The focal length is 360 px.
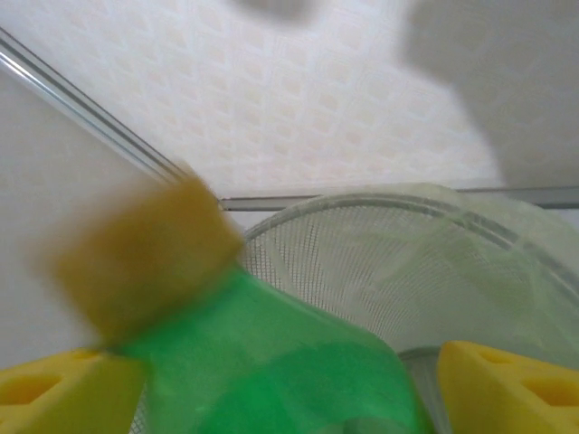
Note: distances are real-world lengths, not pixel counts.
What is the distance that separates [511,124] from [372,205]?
265 mm

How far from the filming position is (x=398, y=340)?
374mm

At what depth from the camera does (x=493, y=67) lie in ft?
1.031

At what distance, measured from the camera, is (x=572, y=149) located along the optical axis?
0.369 meters

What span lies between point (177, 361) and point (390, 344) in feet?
1.080

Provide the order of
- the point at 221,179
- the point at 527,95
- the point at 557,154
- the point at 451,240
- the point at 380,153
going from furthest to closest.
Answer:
the point at 221,179, the point at 380,153, the point at 557,154, the point at 527,95, the point at 451,240

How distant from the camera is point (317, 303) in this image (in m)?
0.288

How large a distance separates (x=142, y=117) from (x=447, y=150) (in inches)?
19.08

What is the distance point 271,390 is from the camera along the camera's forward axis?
0.089 meters

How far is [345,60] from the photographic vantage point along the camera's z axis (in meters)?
0.359

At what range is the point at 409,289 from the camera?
0.861 feet

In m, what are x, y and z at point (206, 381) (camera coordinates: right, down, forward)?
(-0.021, 0.042, 0.091)

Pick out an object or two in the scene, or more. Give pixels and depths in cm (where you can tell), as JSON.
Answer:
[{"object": "yellow cap", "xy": [146, 254]}, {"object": "bottle", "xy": [281, 363], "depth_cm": 9.2}]

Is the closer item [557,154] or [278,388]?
[278,388]

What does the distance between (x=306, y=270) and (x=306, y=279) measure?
0.011m

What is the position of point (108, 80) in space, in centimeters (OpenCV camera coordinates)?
(-27.6, -21.3, 53.8)

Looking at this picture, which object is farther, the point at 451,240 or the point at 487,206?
the point at 451,240

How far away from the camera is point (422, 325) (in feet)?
1.101
